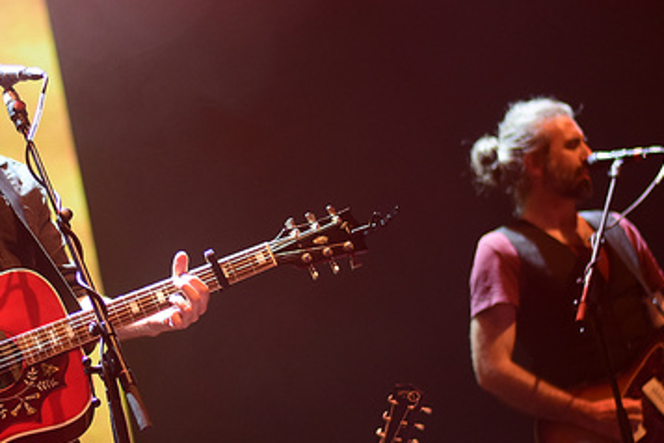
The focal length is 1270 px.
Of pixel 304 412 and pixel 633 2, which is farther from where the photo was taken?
pixel 633 2

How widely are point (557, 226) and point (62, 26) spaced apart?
2191mm

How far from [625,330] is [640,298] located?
15cm

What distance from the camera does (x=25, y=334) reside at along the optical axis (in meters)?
2.96

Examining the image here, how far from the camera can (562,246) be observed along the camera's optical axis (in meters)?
4.51

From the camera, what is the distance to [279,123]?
5.63m

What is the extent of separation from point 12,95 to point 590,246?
2.47m

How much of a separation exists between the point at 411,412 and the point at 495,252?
70cm

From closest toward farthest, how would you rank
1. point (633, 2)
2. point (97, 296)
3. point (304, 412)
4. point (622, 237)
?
1. point (97, 296)
2. point (622, 237)
3. point (304, 412)
4. point (633, 2)

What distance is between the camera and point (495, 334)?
4373 millimetres

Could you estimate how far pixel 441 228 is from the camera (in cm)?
584

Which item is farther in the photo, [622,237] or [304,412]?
[304,412]

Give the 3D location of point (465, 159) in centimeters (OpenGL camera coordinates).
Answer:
(61, 29, -594)

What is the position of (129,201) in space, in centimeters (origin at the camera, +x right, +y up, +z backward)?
(-84, 8, -522)

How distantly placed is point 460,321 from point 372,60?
1.24 meters

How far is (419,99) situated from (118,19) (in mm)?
1444

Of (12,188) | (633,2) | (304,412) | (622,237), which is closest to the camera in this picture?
(12,188)

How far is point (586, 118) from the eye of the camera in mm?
6184

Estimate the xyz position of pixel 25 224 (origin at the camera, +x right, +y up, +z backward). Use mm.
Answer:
(-764, -7, -3115)

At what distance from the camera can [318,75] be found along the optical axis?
576 centimetres

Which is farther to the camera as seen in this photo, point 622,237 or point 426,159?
point 426,159

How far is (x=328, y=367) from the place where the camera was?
551 cm

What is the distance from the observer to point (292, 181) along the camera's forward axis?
5585mm
